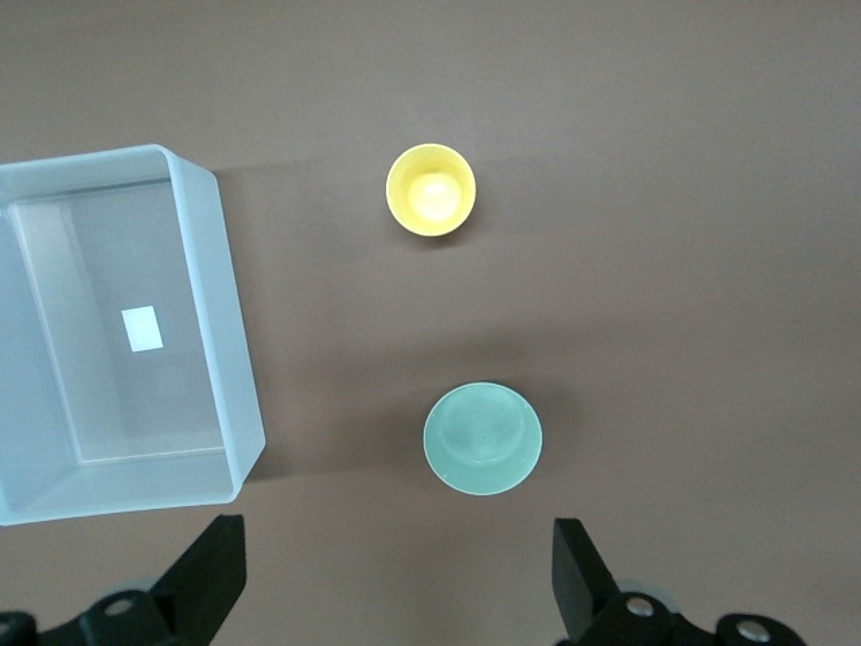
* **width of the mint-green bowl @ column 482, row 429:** 12.2 cm.
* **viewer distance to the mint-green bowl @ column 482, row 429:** 56.8 cm.
